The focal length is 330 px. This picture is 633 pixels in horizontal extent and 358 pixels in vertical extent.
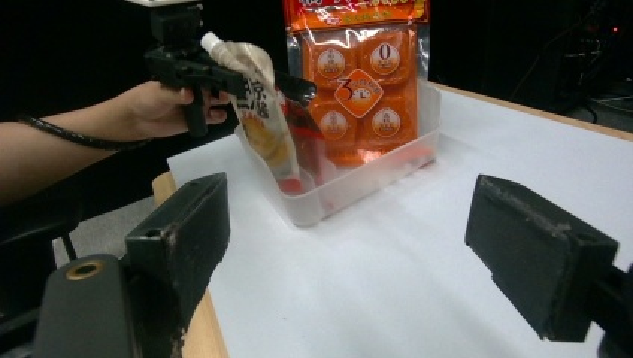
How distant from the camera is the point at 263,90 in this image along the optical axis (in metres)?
0.30

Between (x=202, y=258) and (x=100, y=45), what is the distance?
1250mm

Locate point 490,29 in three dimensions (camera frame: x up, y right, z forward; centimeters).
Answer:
(68.7, 80.1, 147.8)

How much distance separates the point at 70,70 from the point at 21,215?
32.47 inches

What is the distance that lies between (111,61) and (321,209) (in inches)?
42.04

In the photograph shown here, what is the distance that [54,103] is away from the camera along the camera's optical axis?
1.05m

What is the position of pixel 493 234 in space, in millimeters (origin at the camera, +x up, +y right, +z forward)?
(-14, 45, 81)

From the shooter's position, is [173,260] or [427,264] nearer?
[173,260]

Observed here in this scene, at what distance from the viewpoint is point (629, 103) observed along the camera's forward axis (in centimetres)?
160.2

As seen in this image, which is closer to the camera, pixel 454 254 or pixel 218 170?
pixel 454 254

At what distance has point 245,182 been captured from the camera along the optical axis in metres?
0.47

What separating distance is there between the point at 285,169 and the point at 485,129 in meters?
0.32

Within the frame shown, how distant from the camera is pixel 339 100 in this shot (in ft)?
1.39

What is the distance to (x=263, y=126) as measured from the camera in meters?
0.31

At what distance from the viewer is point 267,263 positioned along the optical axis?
33.5cm

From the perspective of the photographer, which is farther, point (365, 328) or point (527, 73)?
point (527, 73)

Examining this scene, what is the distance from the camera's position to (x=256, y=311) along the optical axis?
0.954 ft

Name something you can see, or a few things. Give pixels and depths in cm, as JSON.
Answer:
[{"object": "bin", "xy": [351, 185], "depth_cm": 36.5}, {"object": "pouch", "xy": [259, 118], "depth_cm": 31.3}]
